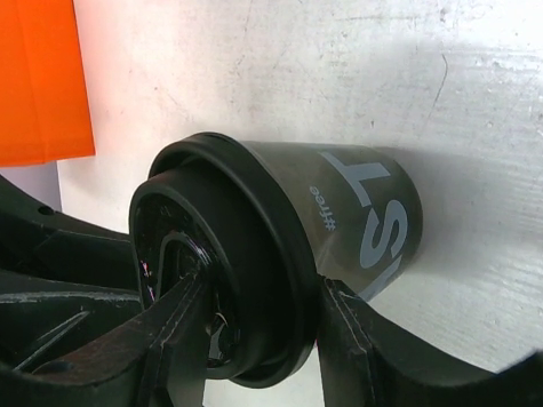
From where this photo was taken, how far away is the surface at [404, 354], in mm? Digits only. 82
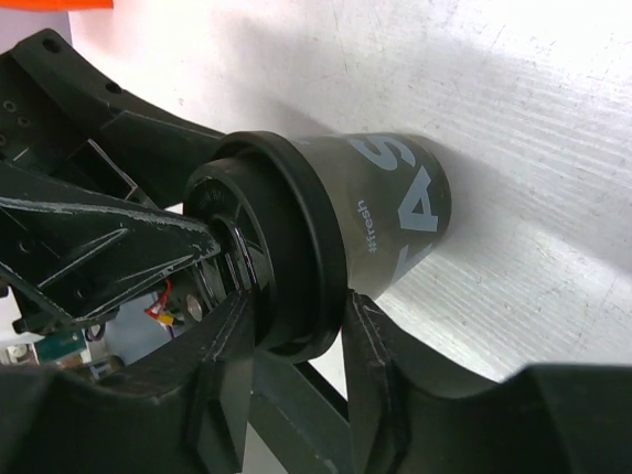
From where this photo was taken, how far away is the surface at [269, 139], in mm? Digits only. 144
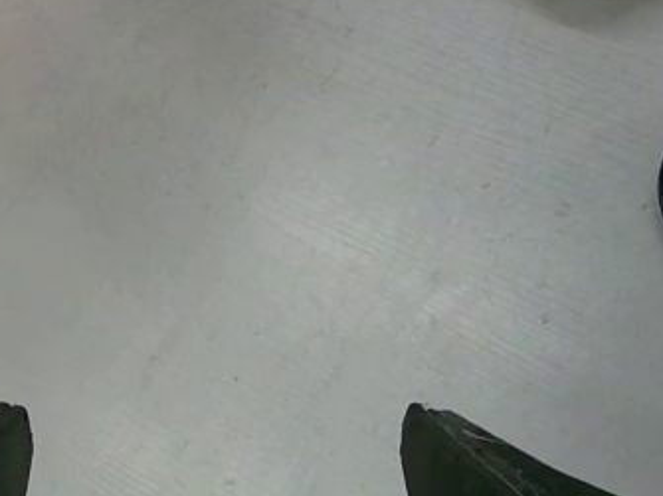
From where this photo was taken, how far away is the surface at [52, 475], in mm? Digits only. 407
